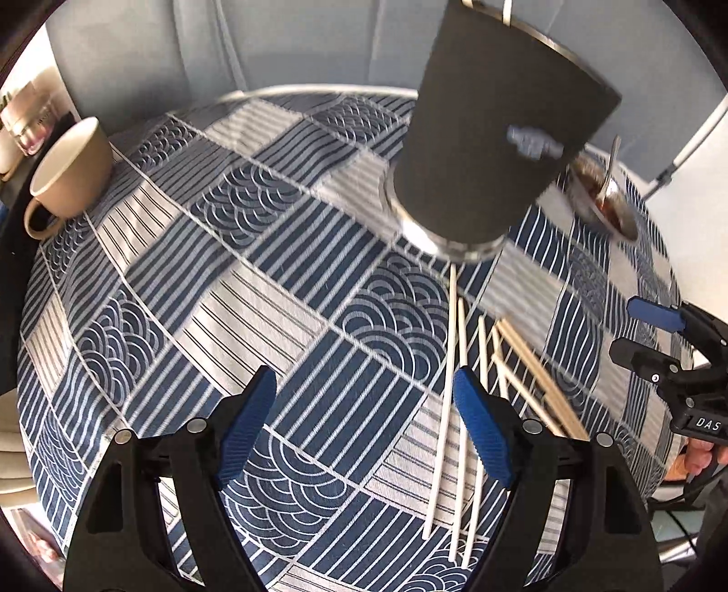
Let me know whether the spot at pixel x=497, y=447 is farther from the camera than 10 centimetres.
no

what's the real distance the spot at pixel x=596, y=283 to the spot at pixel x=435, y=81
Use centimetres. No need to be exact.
26 centimetres

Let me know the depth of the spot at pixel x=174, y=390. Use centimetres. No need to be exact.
14 centimetres

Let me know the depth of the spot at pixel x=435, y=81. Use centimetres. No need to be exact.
11 centimetres

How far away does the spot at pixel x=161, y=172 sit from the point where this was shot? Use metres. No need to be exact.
0.19 metres

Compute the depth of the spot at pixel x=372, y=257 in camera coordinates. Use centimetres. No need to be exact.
19 centimetres

